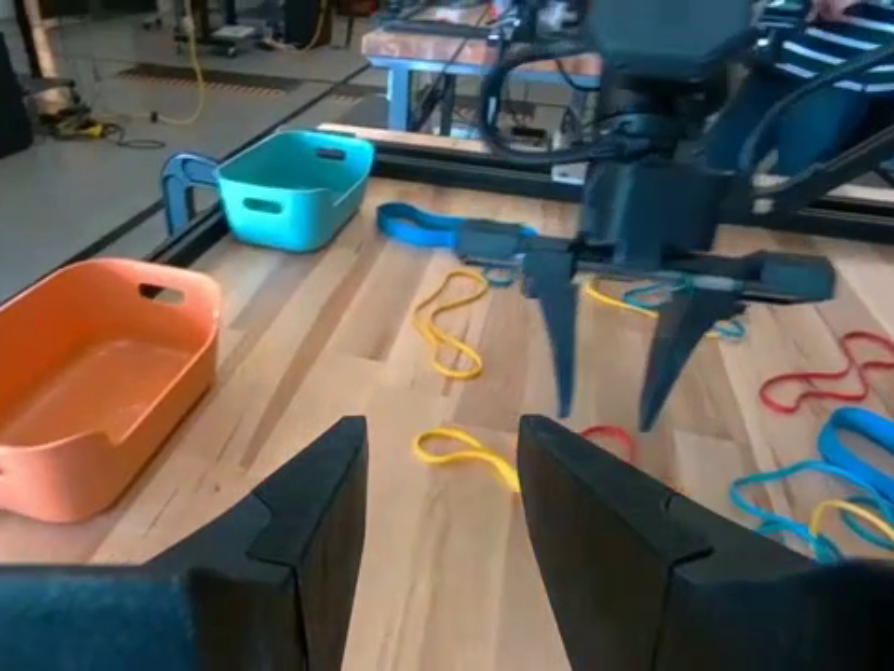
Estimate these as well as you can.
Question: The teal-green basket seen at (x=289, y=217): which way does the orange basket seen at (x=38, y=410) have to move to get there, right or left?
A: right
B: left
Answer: A: right

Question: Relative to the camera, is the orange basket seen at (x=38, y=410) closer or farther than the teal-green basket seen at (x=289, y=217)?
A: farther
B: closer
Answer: B: closer

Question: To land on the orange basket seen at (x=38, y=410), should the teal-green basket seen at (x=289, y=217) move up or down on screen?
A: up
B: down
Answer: B: down

